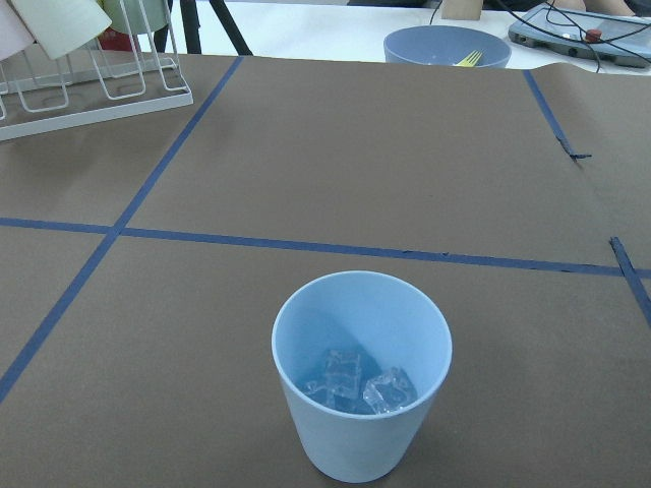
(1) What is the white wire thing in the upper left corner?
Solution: a dish or cup rack
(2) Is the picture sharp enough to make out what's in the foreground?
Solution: yes, reasonably clear
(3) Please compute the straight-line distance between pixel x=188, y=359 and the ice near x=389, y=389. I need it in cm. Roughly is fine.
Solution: 13cm
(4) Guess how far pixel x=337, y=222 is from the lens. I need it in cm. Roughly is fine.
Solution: 40cm
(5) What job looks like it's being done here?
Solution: possibly handling ice in a cup
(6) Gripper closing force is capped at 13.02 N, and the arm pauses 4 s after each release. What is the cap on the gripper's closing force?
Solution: 13.02 N
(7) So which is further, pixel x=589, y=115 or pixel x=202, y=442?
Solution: Pixel x=589, y=115
